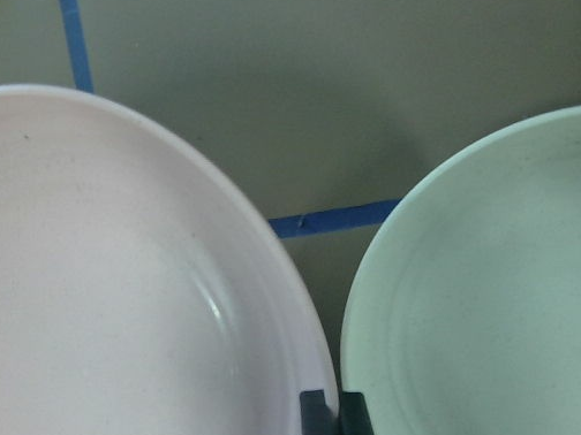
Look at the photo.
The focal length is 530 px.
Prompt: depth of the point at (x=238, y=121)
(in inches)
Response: The camera is 10.1 inches from the point at (x=238, y=121).

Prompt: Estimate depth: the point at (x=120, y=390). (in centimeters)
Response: 17.7 centimeters.

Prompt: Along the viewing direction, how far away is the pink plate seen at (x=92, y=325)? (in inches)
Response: I'd estimate 6.9 inches.

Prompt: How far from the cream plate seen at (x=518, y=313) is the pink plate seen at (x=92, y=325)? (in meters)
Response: Roughly 0.171 meters in a straight line.

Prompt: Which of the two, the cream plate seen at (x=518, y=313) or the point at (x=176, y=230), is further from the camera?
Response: The cream plate seen at (x=518, y=313) is more distant.

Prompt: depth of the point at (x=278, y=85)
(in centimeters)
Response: About 25.0 centimeters from the camera.

